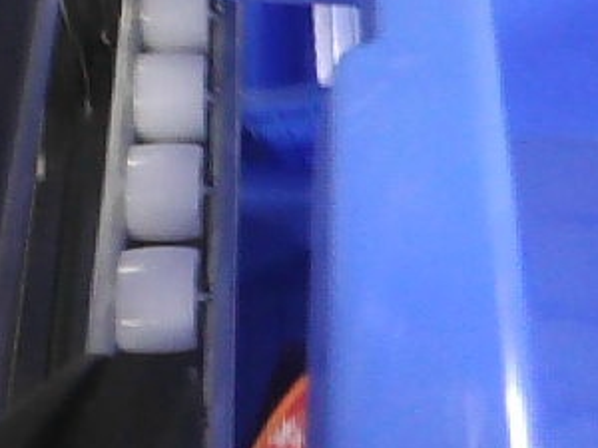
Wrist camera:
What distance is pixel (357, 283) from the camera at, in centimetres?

I'd say 10.3 centimetres.

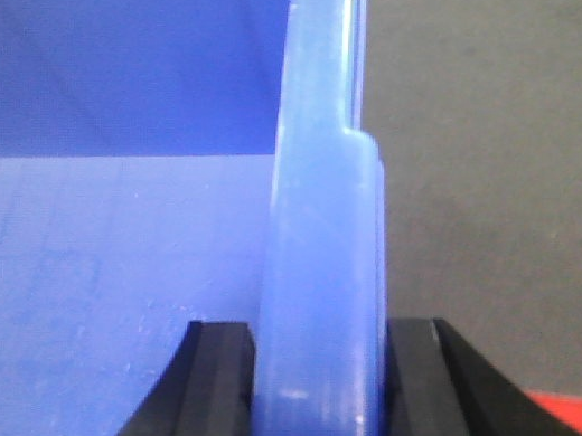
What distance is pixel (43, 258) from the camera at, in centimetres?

I'd say 31.1 centimetres.

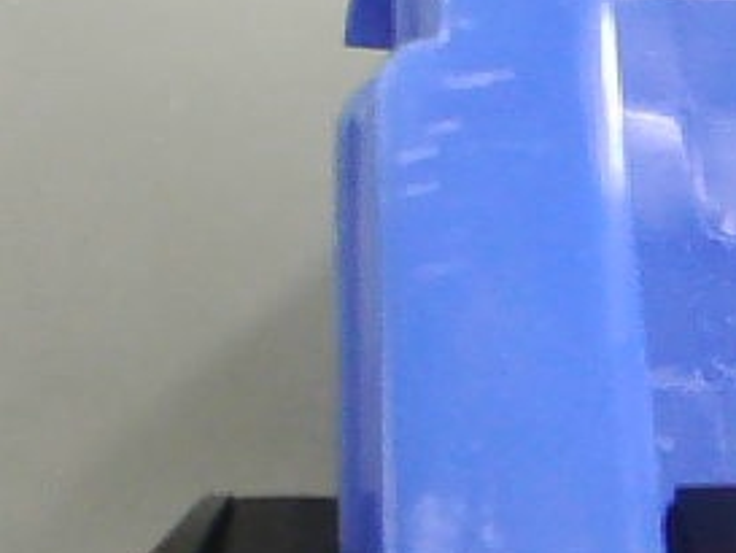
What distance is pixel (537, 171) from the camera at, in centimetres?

I'd say 9.9 centimetres.

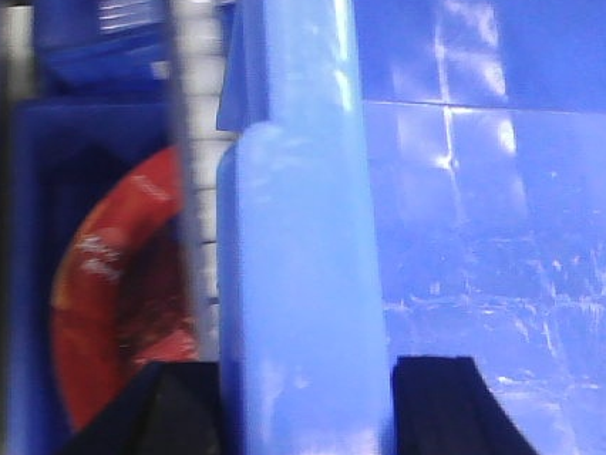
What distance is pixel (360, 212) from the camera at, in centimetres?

I'd say 9.3 centimetres.

